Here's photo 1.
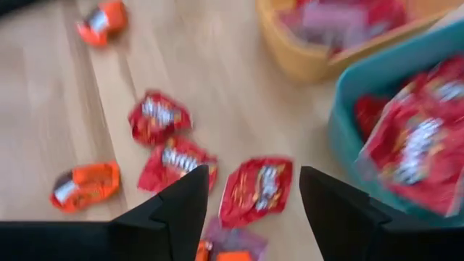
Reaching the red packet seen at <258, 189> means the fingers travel 1.4 cm right, 7.7 cm down and 9.9 cm forward.
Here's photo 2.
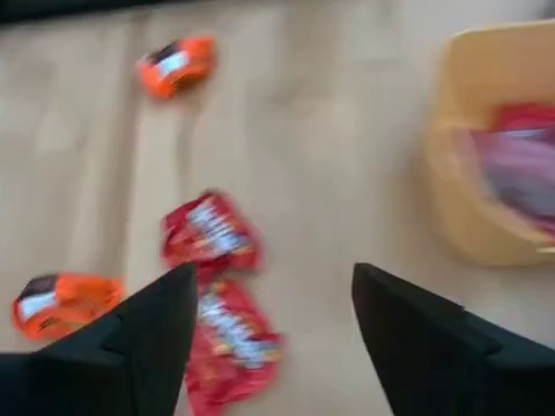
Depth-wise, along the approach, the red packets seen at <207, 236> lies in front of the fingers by 13.7 cm.
